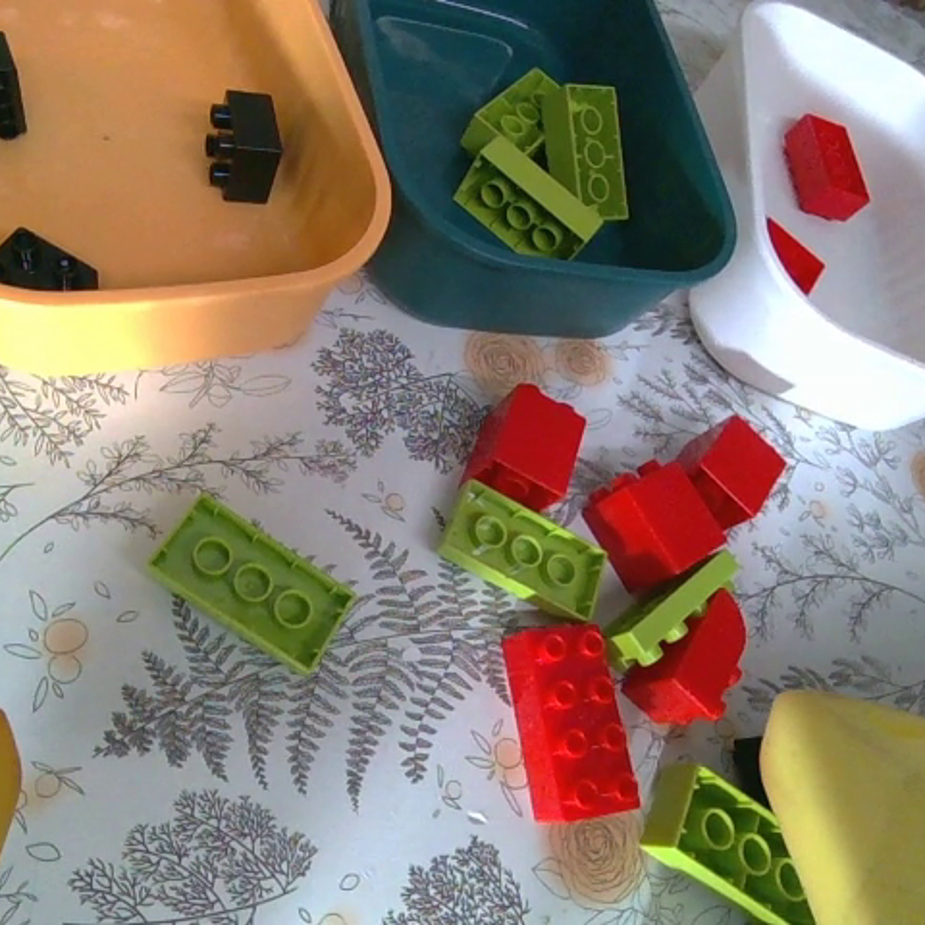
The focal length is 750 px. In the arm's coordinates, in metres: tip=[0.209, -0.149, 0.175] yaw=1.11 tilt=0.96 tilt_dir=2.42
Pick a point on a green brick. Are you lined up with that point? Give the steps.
Green brick: at (216, 559)
Spot straight below the gripper: (207, 798)
Error right in the picture ≈ -0.005 m
Error up in the picture ≈ 0.072 m
Picture right, in the arm's axes = (cos(yaw), sin(yaw)) = (cos(1.11), sin(1.11)) = (0.445, 0.896)
Picture up, in the arm's axes = (-sin(yaw), cos(yaw)) = (-0.896, 0.445)
Move = error right × picture right + error up × picture up = -0.005 × (0.445, 0.896) + 0.072 × (-0.896, 0.445) = (-0.067, 0.028) m
Target = tip + move = (0.209, -0.149) + (-0.067, 0.028) = (0.142, -0.121) m
Distance to move = √((-0.067)² + 0.028²) = 0.073 m
Lined up (within 0.02 m)? 0.073 ≥ 0.02, so no
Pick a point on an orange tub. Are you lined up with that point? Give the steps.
Orange tub: at (203, 288)
Spot straight below the gripper: (207, 798)
Error right in the picture ≈ -0.024 m
Error up in the picture ≈ 0.136 m
Picture right, in the arm's axes = (cos(yaw), sin(yaw)) = (cos(1.11), sin(1.11)) = (0.445, 0.896)
Picture up, in the arm's axes = (-sin(yaw), cos(yaw)) = (-0.896, 0.445)
Move = error right × picture right + error up × picture up = -0.024 × (0.445, 0.896) + 0.136 × (-0.896, 0.445) = (-0.133, 0.039) m
Target = tip + move = (0.209, -0.149) + (-0.133, 0.039) = (0.076, -0.110) m
Distance to move = √((-0.133)² + 0.039²) = 0.139 m
Lined up (within 0.02 m)? 0.139 ≥ 0.02, so no
